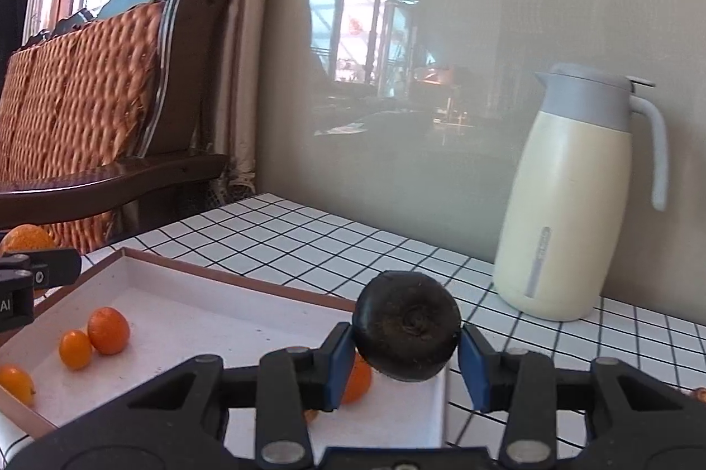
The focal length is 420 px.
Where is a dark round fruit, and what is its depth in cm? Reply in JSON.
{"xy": [406, 320], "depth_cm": 13.7}
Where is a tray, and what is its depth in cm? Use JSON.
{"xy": [182, 310], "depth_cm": 34.8}
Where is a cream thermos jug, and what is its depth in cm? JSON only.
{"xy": [564, 215], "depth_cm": 39.4}
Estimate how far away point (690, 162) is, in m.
0.436
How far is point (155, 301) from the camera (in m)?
0.352
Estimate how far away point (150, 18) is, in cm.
55.7
